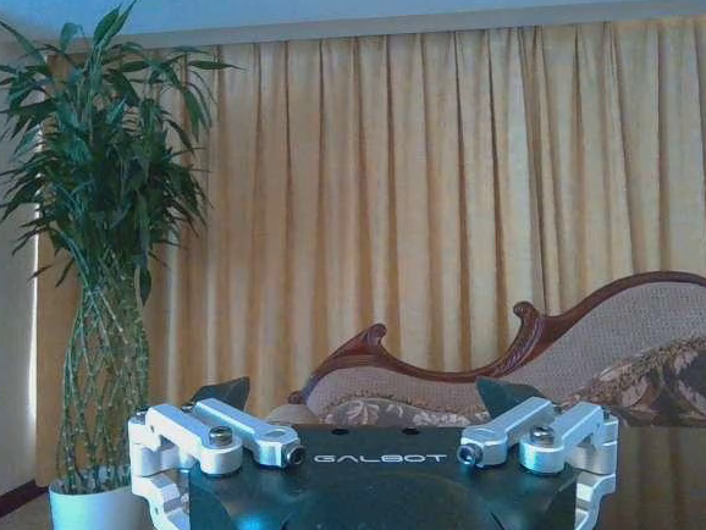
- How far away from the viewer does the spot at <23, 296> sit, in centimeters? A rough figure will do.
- 238 cm.
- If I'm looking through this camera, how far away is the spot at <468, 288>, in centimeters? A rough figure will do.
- 234 cm.
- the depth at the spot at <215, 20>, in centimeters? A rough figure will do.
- 224 cm.
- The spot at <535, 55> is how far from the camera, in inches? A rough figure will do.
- 96 in.
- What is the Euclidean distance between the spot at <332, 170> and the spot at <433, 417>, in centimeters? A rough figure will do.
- 135 cm.
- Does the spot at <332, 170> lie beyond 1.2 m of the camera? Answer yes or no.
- Yes.
